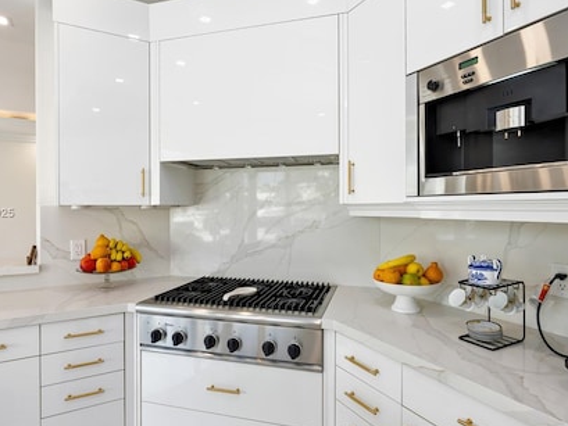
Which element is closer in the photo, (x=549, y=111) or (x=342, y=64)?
(x=549, y=111)

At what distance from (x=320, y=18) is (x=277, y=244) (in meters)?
1.28

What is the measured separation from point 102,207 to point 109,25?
3.45ft

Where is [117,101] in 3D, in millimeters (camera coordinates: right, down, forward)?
(-907, -604, 2029)

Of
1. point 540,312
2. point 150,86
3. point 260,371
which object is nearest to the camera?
point 540,312

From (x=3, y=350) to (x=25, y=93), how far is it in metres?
2.60

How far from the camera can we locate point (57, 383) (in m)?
1.66

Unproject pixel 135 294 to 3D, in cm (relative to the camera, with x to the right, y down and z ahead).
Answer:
(-80, 44, 200)

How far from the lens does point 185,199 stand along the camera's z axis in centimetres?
237

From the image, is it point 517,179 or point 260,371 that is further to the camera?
point 260,371

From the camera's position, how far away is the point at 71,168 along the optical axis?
1963 mm

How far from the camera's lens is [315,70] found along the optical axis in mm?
1815

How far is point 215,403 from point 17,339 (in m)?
0.90

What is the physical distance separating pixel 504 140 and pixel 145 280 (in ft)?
6.95

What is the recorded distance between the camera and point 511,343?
125 centimetres

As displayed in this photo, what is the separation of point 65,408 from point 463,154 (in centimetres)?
196

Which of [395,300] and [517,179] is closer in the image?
[517,179]

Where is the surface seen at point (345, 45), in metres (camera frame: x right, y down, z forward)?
(0.28, -0.78, 1.75)

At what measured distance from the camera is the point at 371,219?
7.11ft

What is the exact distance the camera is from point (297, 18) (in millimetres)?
1837

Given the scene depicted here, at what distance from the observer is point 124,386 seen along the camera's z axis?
1.81 metres

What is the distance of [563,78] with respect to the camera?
0.96 metres

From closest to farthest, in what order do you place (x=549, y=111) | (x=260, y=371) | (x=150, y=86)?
(x=549, y=111) < (x=260, y=371) < (x=150, y=86)
